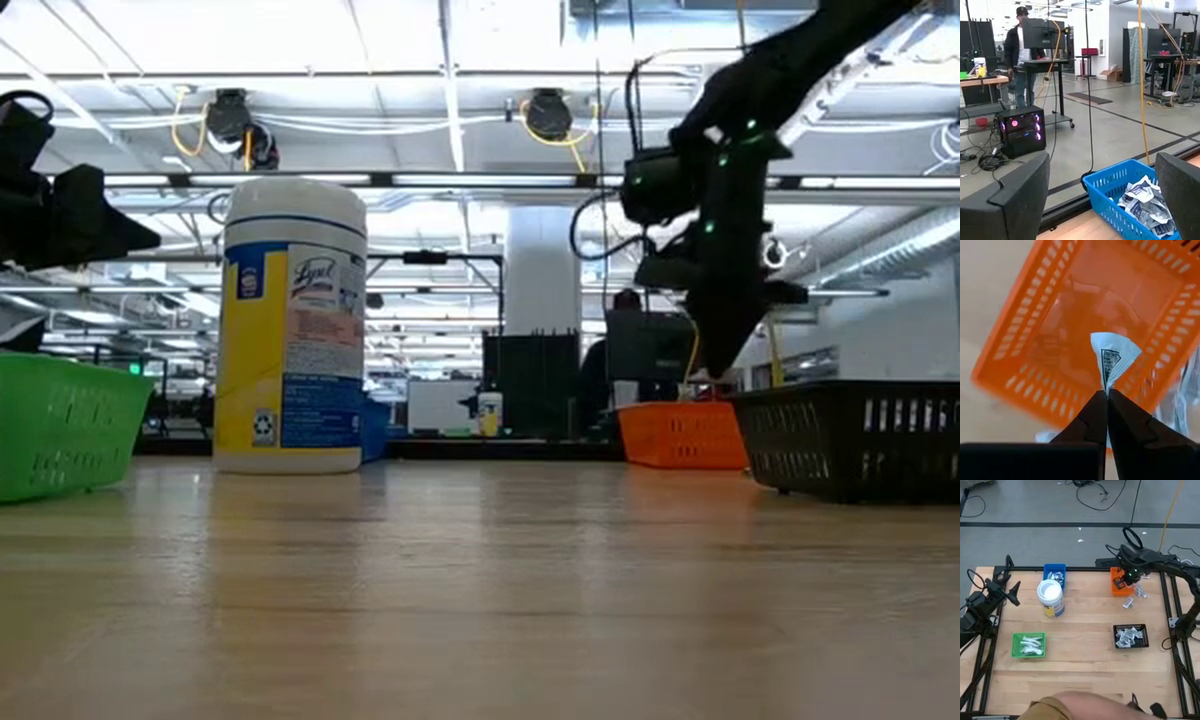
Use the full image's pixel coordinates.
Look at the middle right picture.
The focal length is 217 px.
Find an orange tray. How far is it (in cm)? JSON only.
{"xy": [1069, 326], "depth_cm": 17.9}
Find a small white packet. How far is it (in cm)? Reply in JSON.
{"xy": [1113, 360], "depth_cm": 11.9}
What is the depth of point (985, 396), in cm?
19.5
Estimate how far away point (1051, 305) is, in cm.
17.6
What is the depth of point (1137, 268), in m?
0.168
